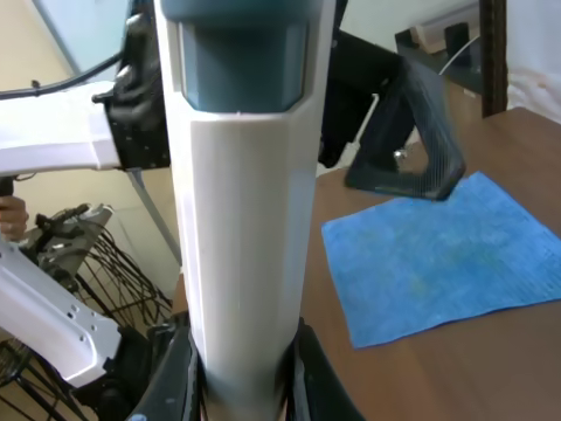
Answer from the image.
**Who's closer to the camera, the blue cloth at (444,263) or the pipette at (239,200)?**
pipette

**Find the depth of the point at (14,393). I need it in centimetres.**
104.1

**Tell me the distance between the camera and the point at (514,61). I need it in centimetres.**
85.4

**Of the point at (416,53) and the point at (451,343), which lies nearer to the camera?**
point at (451,343)

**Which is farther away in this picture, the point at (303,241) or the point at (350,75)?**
point at (350,75)

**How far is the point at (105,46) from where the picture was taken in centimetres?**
127.3

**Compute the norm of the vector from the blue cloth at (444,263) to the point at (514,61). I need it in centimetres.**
53.9

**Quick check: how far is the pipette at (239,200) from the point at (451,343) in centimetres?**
50.1

